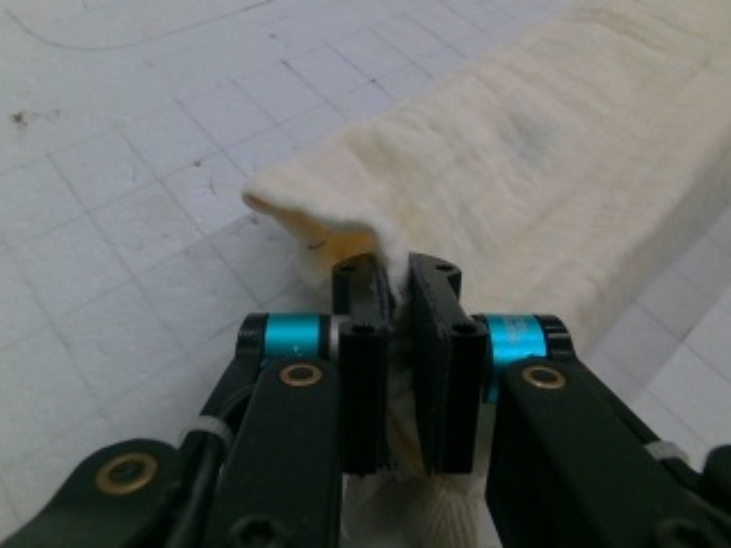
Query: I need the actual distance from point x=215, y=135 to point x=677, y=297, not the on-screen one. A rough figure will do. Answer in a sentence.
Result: The straight-line distance between point x=215, y=135 and point x=677, y=297 is 14 cm.
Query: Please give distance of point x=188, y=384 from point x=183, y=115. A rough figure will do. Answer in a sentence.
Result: The direct distance between point x=188, y=384 and point x=183, y=115 works out to 9 cm.
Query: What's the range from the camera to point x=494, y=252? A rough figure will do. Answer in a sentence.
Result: From where the picture was taken, point x=494, y=252 is about 12 cm away.
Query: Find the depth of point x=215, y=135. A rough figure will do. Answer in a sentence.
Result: As far as I can tell, point x=215, y=135 is 14 cm from the camera.
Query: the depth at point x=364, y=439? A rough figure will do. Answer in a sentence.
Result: Point x=364, y=439 has a depth from the camera of 8 cm.
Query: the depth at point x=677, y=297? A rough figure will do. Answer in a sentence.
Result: Relative to the camera, point x=677, y=297 sits at a depth of 14 cm.
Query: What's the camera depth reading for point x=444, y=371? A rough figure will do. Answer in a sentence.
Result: The estimated depth of point x=444, y=371 from the camera is 8 cm.
